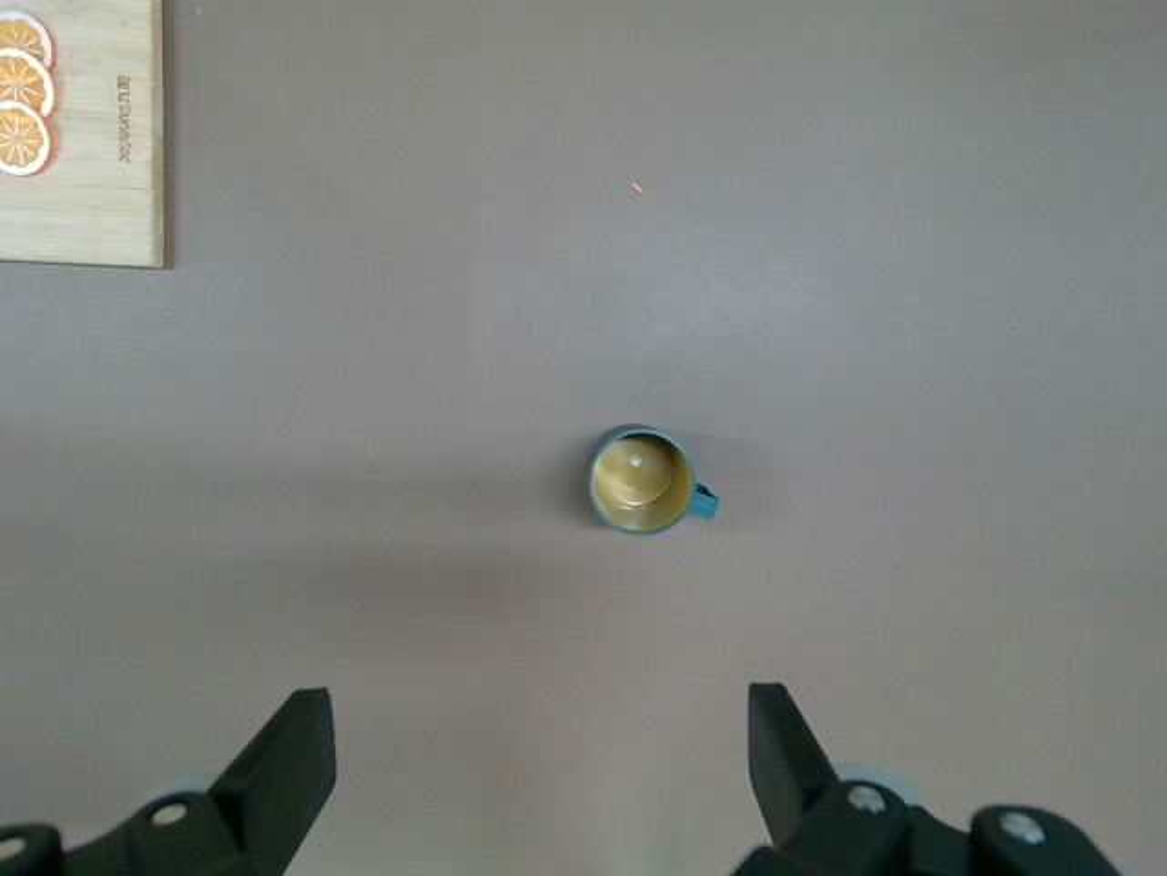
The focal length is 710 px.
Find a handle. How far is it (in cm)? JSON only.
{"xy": [702, 506], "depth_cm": 56.2}
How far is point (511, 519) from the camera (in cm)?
63.8
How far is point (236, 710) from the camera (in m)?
0.660
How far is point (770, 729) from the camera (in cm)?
13.0
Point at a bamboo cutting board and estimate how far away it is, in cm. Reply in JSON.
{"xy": [92, 205], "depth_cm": 59.7}
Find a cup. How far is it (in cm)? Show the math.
Pixel: (642, 475)
Edges: (588, 494), (694, 464)
Span in pixels = sqrt((694 - 588)**2 + (494 - 464)**2) = 110 px
Actual span ~ 9.5 cm
Depth = focal length * actual span / span in pixels = 710 * 9.5 / 110 = 61.3 cm
